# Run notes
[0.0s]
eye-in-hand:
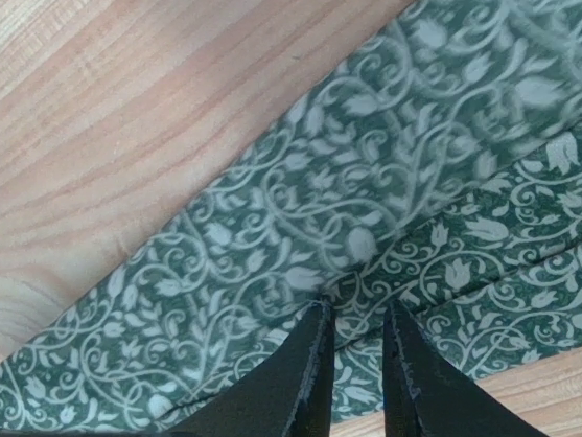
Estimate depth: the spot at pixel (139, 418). Looks like 7.8 in.
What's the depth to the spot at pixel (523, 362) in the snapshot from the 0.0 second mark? Roughly 5.7 in from the viewpoint.
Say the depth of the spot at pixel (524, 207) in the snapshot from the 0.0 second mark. 5.0 in or so.
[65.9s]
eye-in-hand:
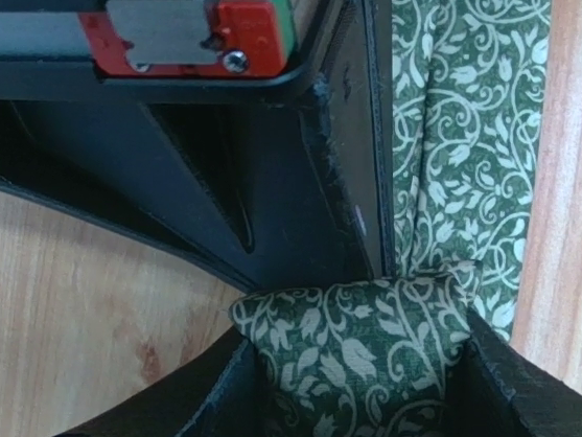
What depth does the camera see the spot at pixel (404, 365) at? Approximately 4.5 in.
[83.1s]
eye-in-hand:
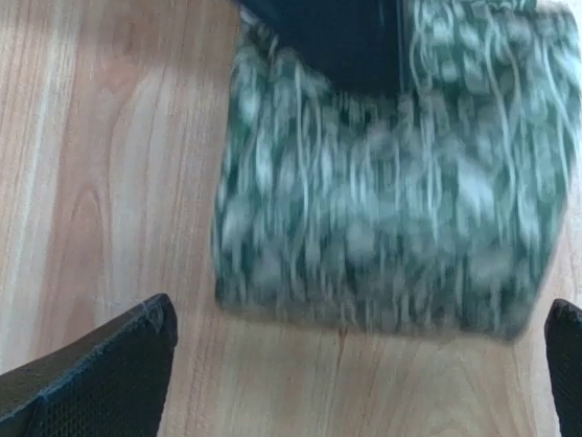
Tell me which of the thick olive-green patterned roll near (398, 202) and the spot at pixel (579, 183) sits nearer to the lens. Going with the thick olive-green patterned roll near (398, 202).
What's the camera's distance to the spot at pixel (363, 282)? The depth is 5.0 in.
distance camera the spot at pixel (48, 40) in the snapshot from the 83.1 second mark 6.6 in or so.
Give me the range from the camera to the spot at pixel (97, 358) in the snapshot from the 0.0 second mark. Looks like 7.6 in.
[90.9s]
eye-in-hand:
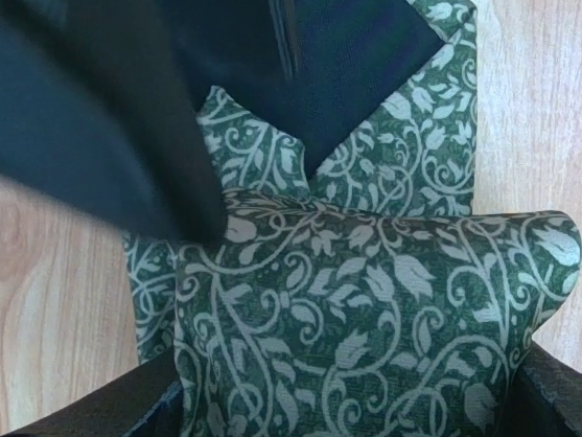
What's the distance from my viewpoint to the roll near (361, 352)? The roll near (361, 352) sits about 3.9 in away.
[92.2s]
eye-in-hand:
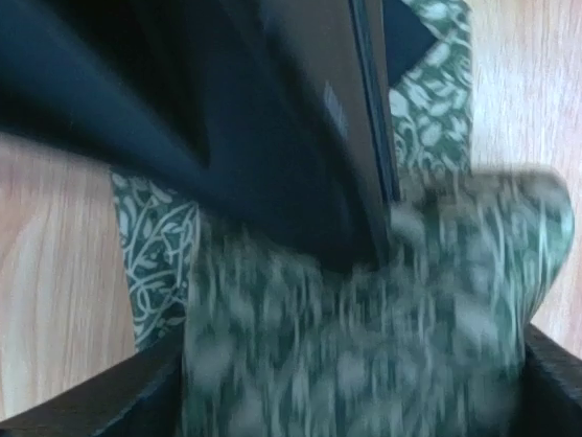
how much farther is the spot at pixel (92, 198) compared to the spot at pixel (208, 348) The spot at pixel (92, 198) is farther by 2.1 in.
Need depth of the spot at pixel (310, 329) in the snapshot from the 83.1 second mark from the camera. I'd say 6.4 in.
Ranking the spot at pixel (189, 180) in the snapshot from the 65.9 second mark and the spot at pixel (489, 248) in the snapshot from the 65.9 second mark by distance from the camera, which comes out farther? The spot at pixel (489, 248) in the snapshot from the 65.9 second mark, I'd say.
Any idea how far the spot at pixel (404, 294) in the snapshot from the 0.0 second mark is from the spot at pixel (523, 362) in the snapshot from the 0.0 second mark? Roughly 1.2 in in a straight line.
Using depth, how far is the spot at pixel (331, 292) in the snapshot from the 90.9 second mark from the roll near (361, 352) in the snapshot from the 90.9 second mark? I'd say 0.4 in.
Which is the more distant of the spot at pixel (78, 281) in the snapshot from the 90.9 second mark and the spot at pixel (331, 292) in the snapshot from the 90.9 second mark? Farther: the spot at pixel (78, 281) in the snapshot from the 90.9 second mark
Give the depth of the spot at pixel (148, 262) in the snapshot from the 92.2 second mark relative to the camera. Close to 6.1 in.
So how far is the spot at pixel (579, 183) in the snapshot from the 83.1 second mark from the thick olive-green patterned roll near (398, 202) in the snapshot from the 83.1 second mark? roughly 2.4 in
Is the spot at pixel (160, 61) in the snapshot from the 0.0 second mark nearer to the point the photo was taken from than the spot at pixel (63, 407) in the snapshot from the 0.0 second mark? yes
